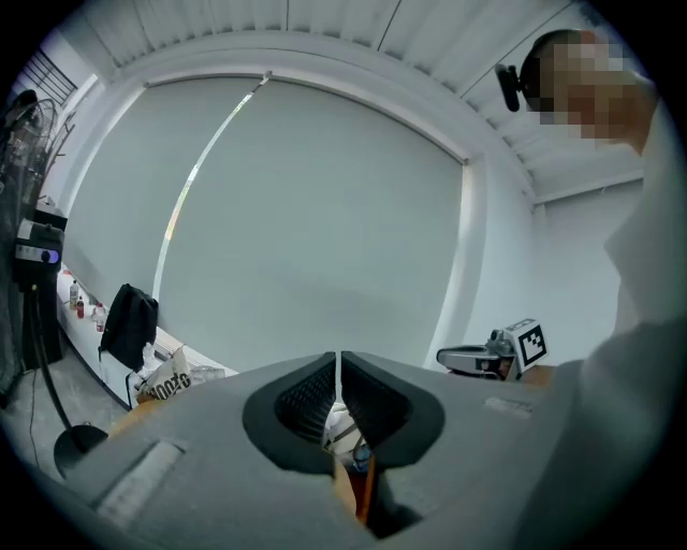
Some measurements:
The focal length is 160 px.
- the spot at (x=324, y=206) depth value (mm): 854
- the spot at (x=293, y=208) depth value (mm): 828
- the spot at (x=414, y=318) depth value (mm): 928
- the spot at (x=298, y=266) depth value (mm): 829
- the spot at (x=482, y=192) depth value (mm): 863
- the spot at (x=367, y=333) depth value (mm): 879
